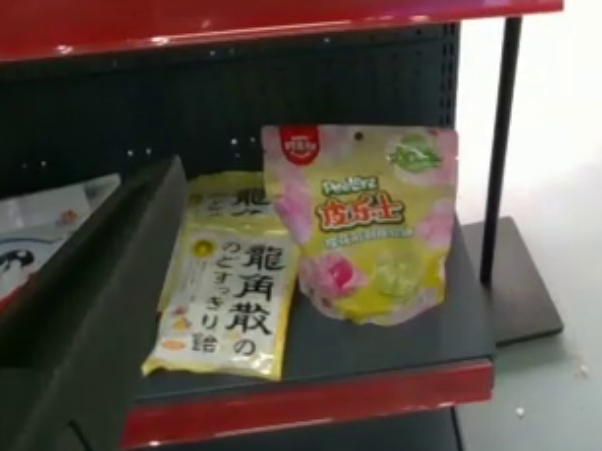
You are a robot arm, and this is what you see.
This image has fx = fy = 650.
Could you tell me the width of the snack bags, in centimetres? 15.2 cm
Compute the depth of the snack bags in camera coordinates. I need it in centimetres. 58.8 cm
